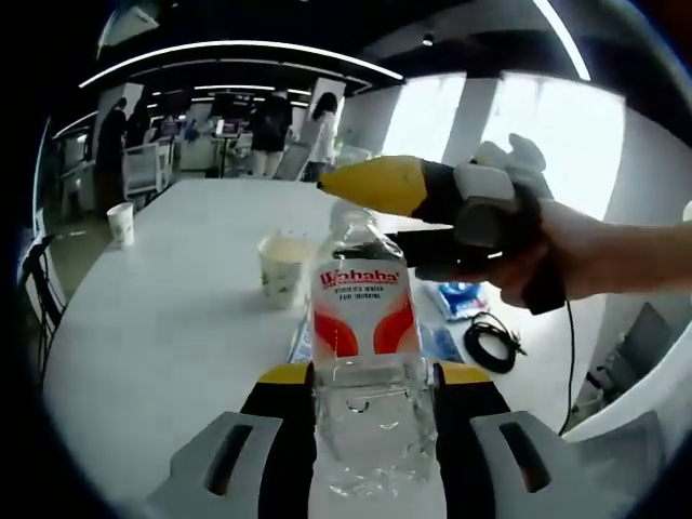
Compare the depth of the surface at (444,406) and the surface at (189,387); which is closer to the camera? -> the surface at (444,406)
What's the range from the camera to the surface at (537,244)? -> 124 millimetres
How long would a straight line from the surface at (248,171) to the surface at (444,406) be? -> 2986 millimetres
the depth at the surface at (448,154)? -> 2843 millimetres
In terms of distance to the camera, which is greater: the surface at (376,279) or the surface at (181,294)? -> the surface at (181,294)
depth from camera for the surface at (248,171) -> 2352 millimetres
